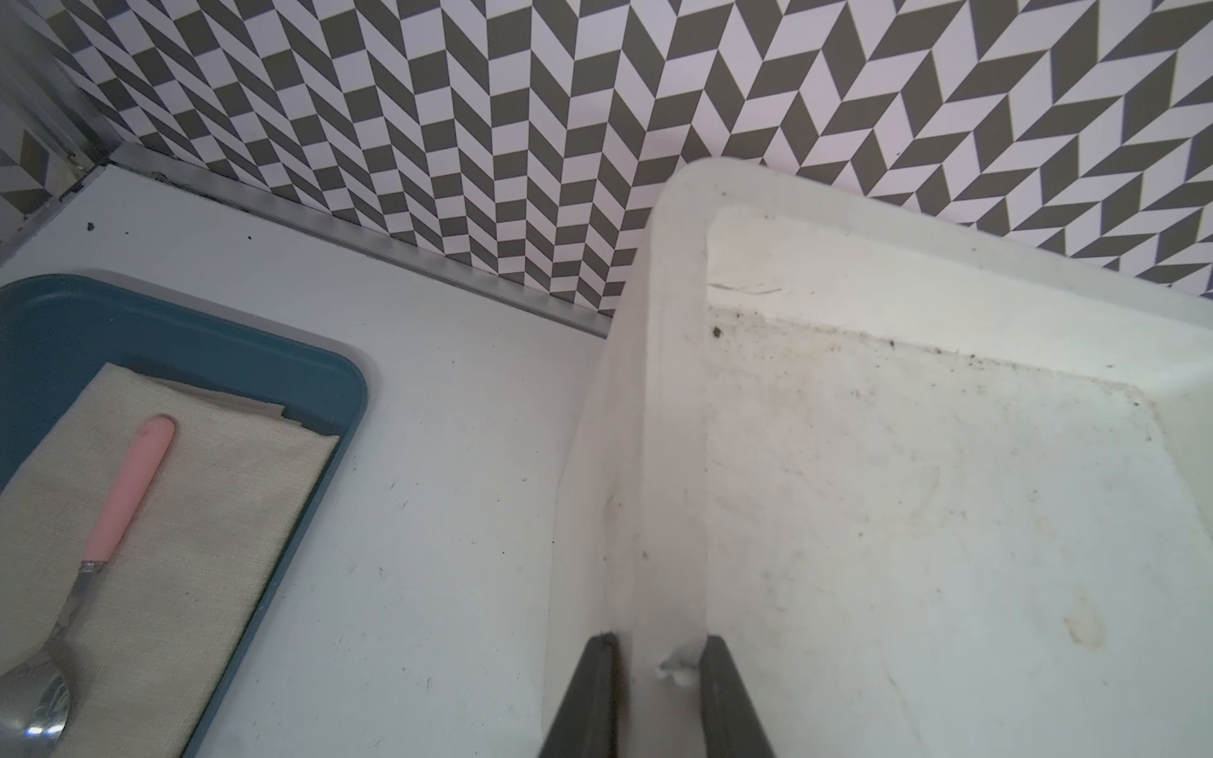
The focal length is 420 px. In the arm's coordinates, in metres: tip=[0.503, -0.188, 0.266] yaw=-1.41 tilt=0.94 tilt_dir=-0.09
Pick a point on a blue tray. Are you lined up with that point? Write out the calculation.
Blue tray: at (198, 335)
Going straight down, the gripper lands at: (642, 646)
Gap right in the image: about -0.254 m
Gap up in the image: about 0.180 m
Image right, in the arm's axes = (cos(yaw), sin(yaw)) = (cos(-1.41), sin(-1.41)) = (0.160, -0.987)
Image up, in the arm's axes = (-sin(yaw), cos(yaw)) = (0.987, 0.160)
Move = gap right * image right + gap up * image up = -0.254 * (0.160, -0.987) + 0.180 * (0.987, 0.160) = (0.137, 0.279) m
Goal = tip + move = (0.503, -0.188) + (0.137, 0.279) = (0.640, 0.091) m
Length of the move = sqrt(0.137^2 + 0.279^2) = 0.311 m
Lined up (within 0.02 m)? 0.311 >= 0.02, so no
